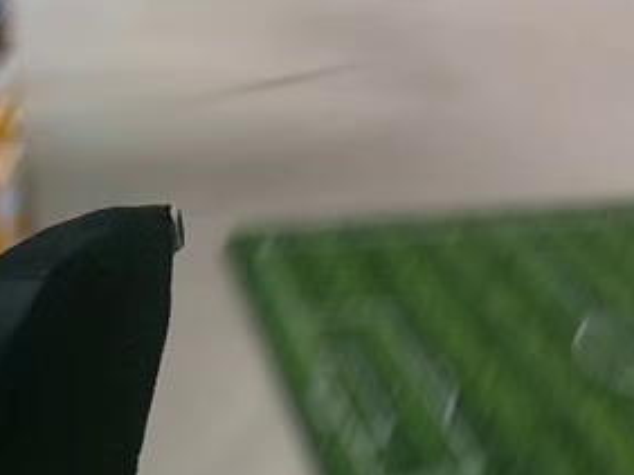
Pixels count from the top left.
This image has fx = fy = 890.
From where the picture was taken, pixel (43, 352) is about 7.5 cm away.
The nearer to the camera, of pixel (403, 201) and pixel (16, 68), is pixel (403, 201).
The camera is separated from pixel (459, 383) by 27.2 cm.
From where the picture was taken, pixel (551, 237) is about 35.9 cm away.
